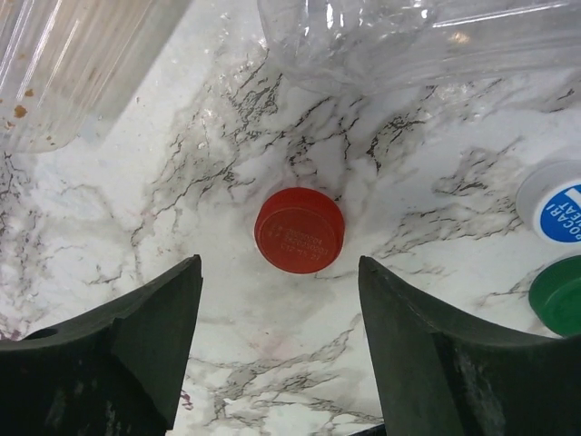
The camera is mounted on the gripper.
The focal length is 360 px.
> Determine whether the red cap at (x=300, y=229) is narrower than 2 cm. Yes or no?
No
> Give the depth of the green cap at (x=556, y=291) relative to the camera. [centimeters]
15
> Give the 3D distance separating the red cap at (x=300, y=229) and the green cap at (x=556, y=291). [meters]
0.11
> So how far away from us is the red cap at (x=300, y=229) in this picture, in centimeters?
15
